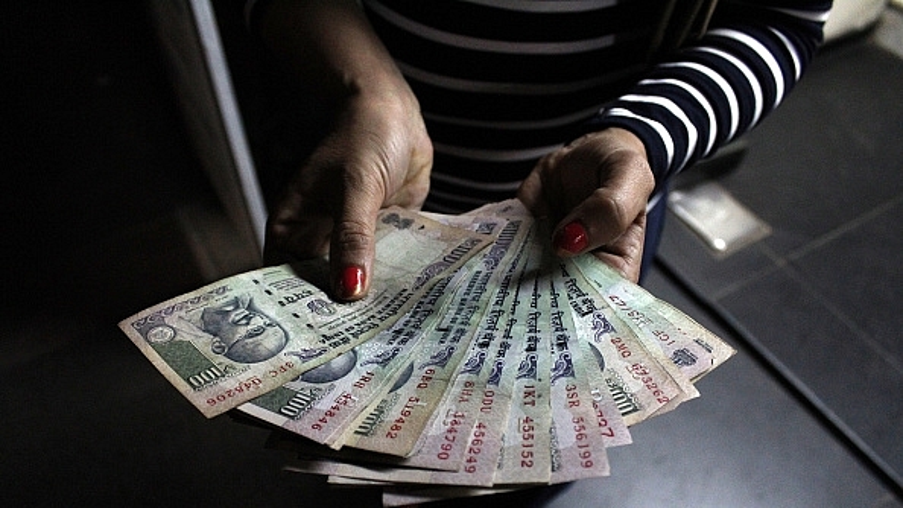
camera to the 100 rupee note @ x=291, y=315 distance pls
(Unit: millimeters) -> 397 mm
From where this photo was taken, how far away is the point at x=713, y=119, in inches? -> 16.6 in
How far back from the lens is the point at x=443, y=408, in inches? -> 14.3 in
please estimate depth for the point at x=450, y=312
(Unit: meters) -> 0.402 m
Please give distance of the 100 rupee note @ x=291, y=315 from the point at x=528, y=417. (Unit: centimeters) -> 10.6 cm
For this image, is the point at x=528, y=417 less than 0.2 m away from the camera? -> no
